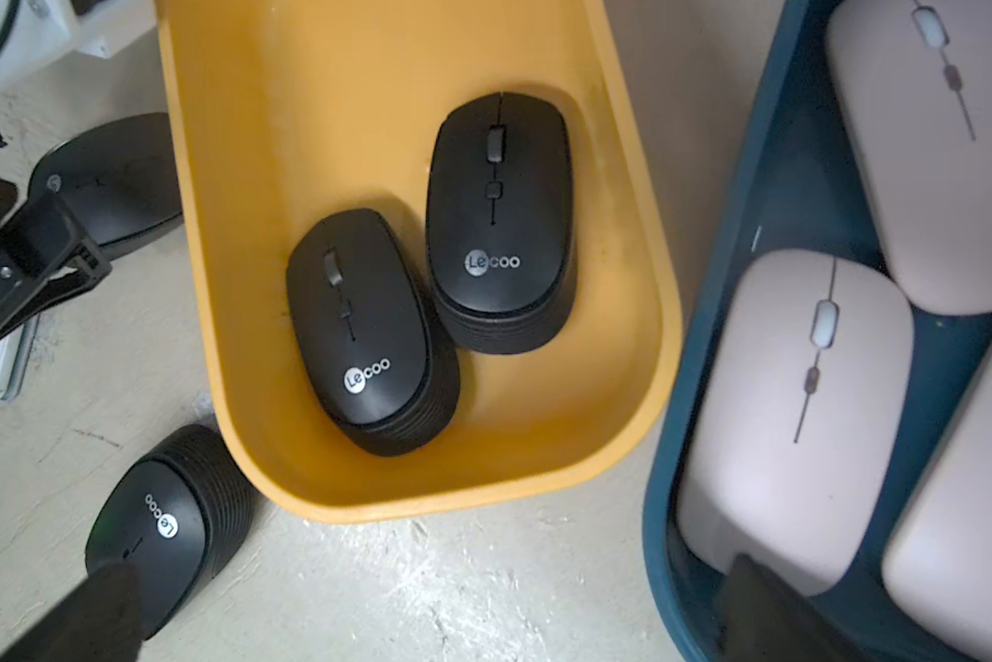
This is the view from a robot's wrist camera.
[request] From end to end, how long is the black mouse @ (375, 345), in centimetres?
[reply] Tip to tip, the black mouse @ (375, 345) measures about 9.7 centimetres.
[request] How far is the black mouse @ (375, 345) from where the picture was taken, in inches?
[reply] From where the picture was taken, the black mouse @ (375, 345) is about 9.9 inches away.
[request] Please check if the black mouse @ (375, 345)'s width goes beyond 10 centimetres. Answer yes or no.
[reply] no
